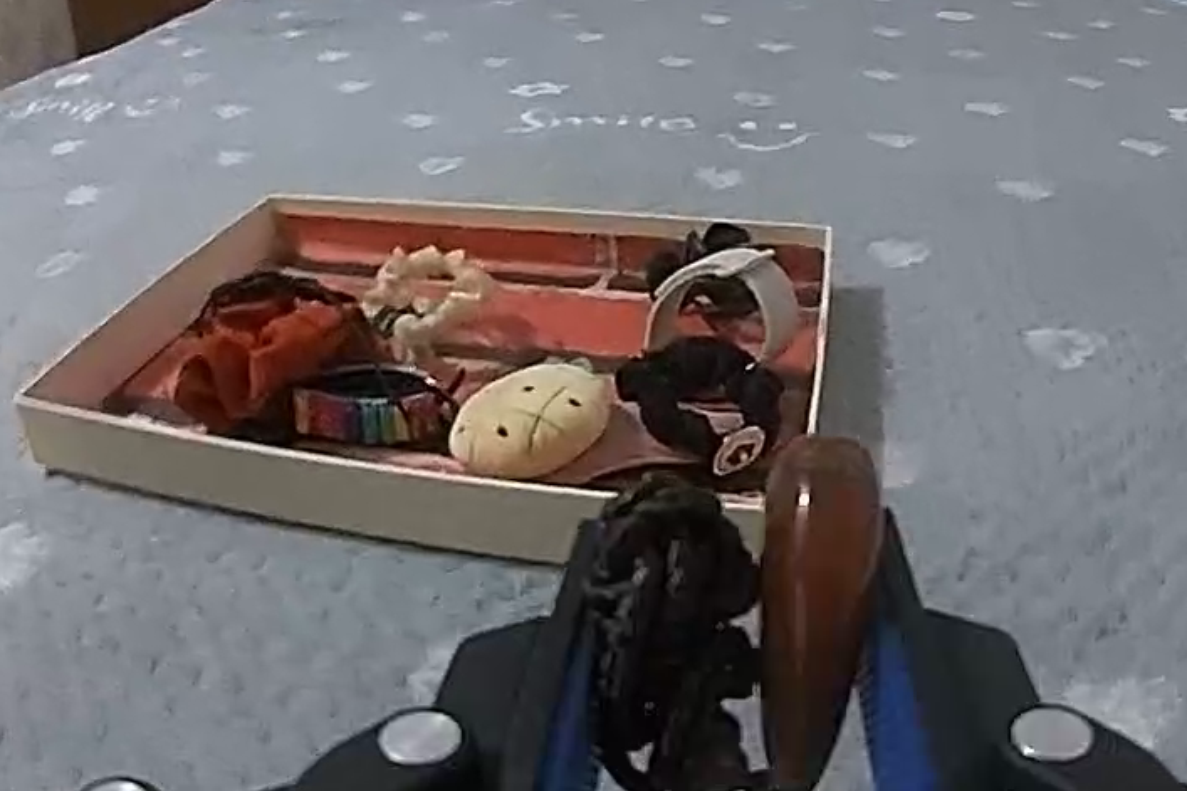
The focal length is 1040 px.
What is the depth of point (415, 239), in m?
0.57
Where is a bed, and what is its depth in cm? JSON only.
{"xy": [1063, 247], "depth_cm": 59.0}
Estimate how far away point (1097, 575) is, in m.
0.33
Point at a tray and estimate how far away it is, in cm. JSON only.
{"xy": [324, 491], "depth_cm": 34.7}
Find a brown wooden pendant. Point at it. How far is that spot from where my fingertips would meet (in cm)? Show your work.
Where the fingertips would meet: pixel (740, 557), depth ≈ 12.9 cm
Brown wooden pendant: pixel (820, 600), depth ≈ 9.6 cm
Ahead = object depth - fingertip depth = 9.6 - 12.9 = -3.3 cm
Right of the fingertips ≈ 0.7 cm
Down from the fingertips ≈ -0.5 cm
Distance = √(ahead² + right² + down²) = √((-3.3)² + 0.7² + (-0.5)²) = 3.4 cm
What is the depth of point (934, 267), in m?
0.57
